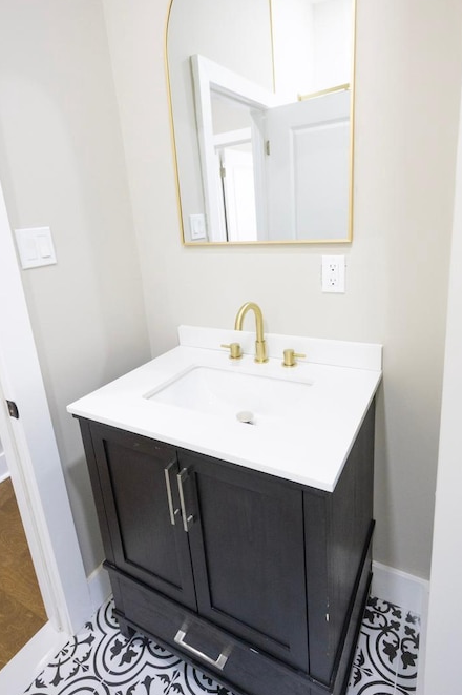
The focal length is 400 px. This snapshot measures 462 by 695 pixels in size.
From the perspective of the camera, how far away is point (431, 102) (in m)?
0.96

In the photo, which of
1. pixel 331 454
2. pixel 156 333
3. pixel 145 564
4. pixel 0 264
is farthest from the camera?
pixel 156 333

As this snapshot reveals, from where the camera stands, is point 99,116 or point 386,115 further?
point 99,116

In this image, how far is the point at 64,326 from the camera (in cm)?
130

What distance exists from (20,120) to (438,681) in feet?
5.60

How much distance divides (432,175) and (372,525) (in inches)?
44.0

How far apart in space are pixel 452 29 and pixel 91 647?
2.09m

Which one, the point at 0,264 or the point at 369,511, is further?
the point at 369,511

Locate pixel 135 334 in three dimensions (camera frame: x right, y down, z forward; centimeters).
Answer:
(-38, -6, 160)

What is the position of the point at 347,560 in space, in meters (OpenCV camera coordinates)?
(0.30, 0.55, 1.11)

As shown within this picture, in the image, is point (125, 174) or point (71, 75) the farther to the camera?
point (125, 174)

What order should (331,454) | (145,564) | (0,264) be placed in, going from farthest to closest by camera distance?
(145,564), (0,264), (331,454)

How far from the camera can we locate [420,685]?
1197mm

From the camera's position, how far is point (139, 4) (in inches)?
47.6

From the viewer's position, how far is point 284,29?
1.08 m

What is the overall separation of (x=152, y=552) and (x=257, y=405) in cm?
53

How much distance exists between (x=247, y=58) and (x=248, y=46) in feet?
0.10

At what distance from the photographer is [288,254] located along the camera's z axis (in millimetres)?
1258

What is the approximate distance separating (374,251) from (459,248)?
520 mm

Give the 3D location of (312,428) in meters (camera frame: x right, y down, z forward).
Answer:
(0.19, 0.19, 0.97)

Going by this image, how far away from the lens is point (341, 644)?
1.12 m

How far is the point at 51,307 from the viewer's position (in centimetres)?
125

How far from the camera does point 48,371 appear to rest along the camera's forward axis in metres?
1.27
